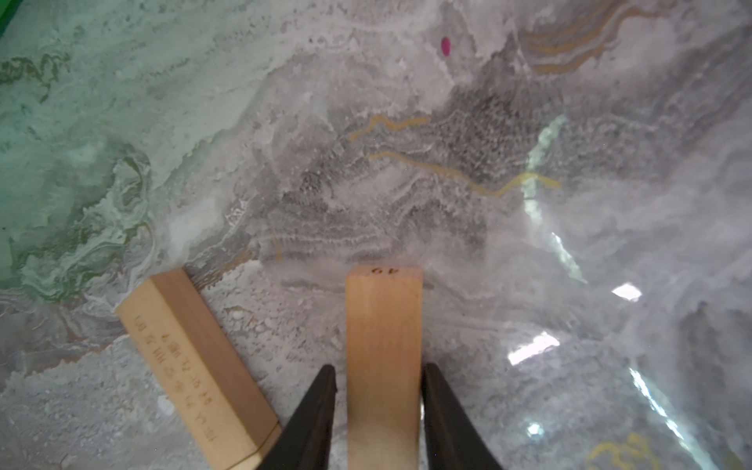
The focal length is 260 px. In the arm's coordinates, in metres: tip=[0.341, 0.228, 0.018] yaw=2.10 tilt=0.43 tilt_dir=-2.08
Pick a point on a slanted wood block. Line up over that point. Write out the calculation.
Slanted wood block: pixel (383, 326)
Going straight down, the gripper lands at: (377, 380)
Error right in the image ~ 0.004 m
Error up in the image ~ 0.023 m
Image right, in the arm's axes = (cos(yaw), sin(yaw)) = (cos(2.10), sin(2.10)) = (-0.505, 0.863)
Image up, in the arm's axes = (-sin(yaw), cos(yaw)) = (-0.863, -0.505)
Move = error right * image right + error up * image up = 0.004 * (-0.505, 0.863) + 0.023 * (-0.863, -0.505) = (-0.022, -0.008) m
Target = tip + move = (0.341, 0.228) + (-0.022, -0.008) = (0.319, 0.220) m
Distance to move = sqrt((-0.022)**2 + (-0.008)**2) = 0.023 m
Lined up before moving (within 0.02 m)? 0.023 >= 0.02, so no
